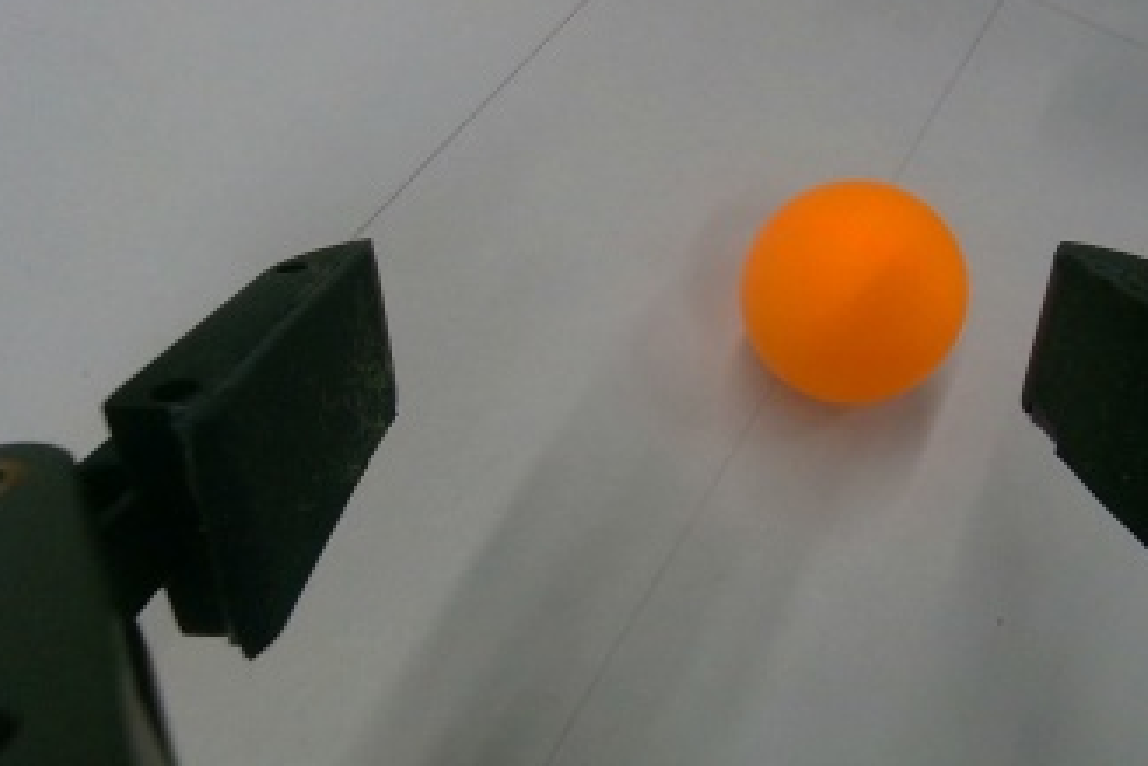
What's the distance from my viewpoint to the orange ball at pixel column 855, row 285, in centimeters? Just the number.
12.3
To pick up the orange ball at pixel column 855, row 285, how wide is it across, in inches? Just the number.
1.5
